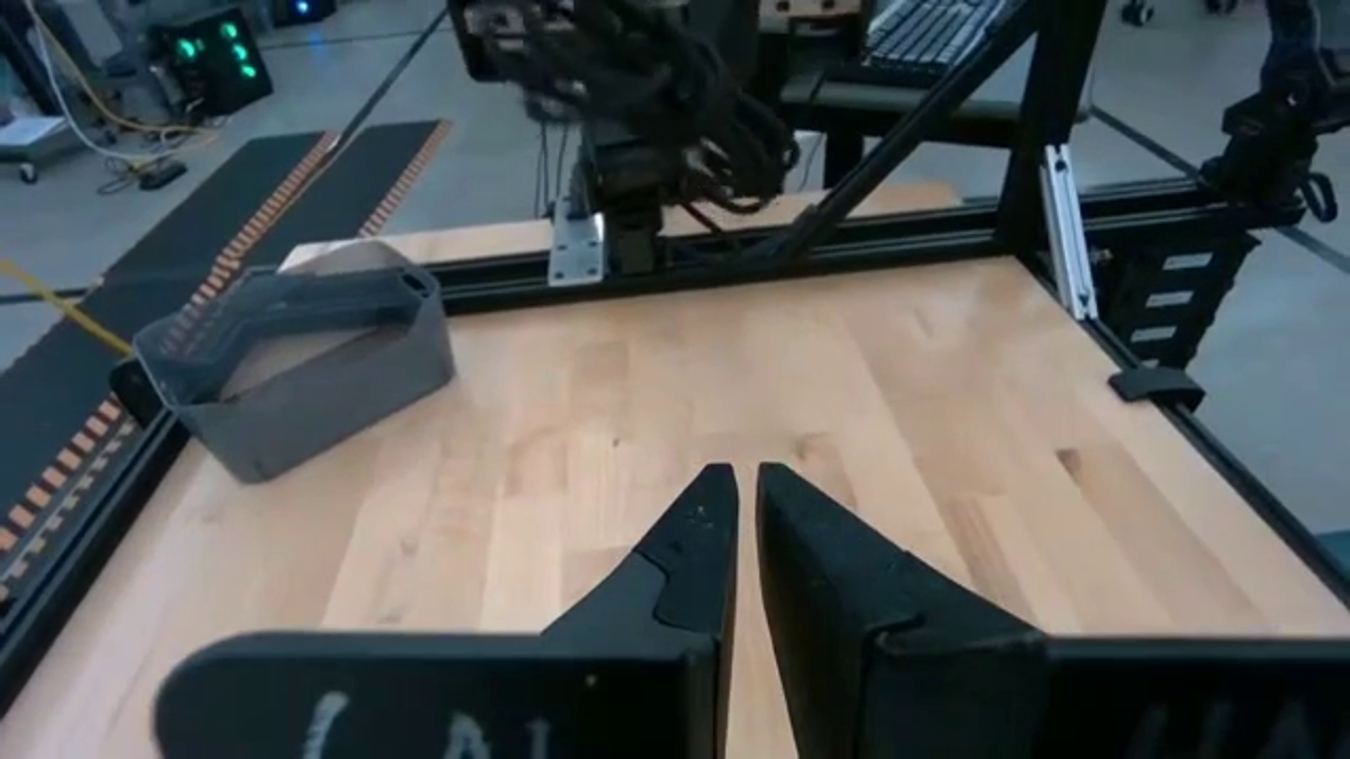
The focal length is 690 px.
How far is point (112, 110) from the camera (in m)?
3.52
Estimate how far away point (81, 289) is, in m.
2.44
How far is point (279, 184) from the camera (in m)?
3.04
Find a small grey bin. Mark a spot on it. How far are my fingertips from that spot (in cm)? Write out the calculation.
Where the fingertips would meet: at (744, 505), depth ≈ 11.0 cm
Small grey bin: at (306, 378), depth ≈ 47.0 cm
Forward = object depth - fingertip depth = 47.0 - 11.0 = 36.0 cm
Right of the fingertips ≈ -26.9 cm
Down from the fingertips ≈ -2.4 cm
Straight-line distance = √(forward² + right² + down²) = √(36.0² + (-26.9)² + (-2.4)²) = 45.0 cm
